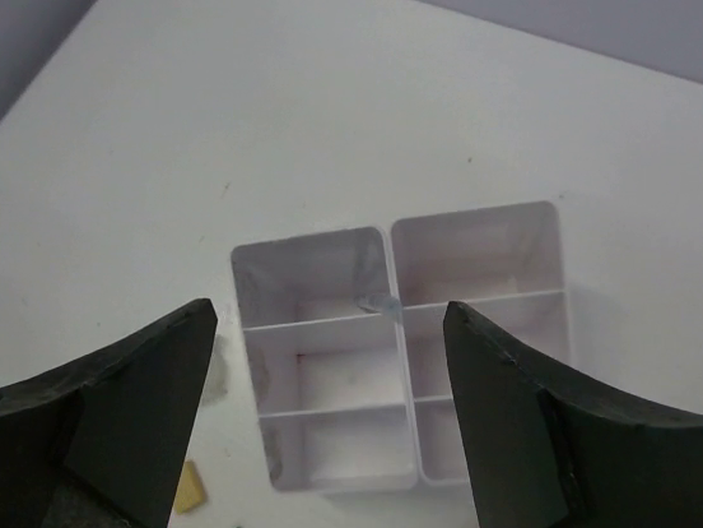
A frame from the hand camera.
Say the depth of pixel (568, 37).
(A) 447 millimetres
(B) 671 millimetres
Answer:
A
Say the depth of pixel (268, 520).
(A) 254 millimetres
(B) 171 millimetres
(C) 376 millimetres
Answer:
C
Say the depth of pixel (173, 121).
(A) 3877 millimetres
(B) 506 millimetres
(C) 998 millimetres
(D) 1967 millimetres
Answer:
B
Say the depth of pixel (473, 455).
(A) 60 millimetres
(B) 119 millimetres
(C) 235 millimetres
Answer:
B
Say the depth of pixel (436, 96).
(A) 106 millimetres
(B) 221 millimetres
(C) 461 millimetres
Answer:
C
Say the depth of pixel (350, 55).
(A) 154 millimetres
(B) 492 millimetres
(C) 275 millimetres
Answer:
B
